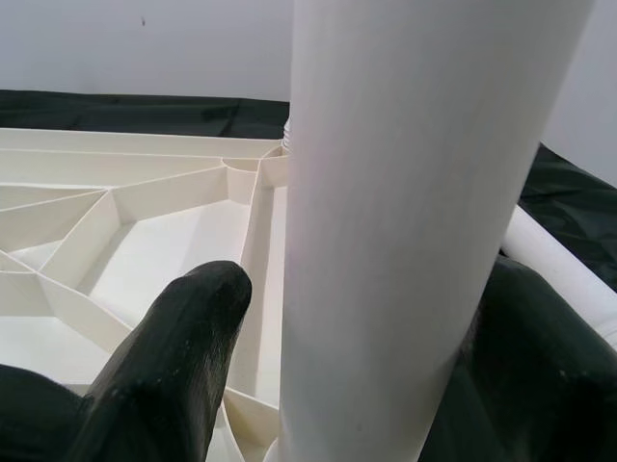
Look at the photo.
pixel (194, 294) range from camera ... 7 cm
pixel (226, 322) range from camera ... 8 cm
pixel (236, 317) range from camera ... 9 cm
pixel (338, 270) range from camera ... 6 cm
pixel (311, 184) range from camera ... 6 cm
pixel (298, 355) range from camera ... 8 cm
